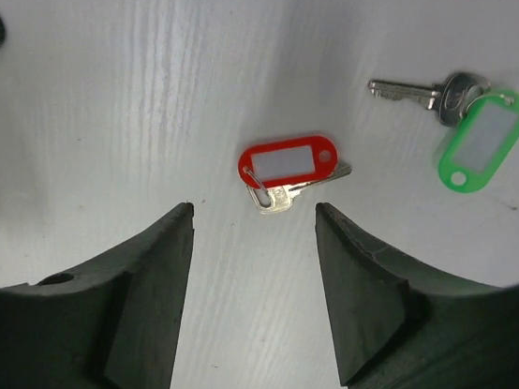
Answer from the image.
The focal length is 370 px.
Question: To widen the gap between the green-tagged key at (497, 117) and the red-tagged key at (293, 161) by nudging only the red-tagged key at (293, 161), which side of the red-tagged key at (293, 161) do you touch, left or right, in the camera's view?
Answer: right

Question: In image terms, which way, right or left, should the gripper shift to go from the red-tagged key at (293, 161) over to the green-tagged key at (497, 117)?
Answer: right

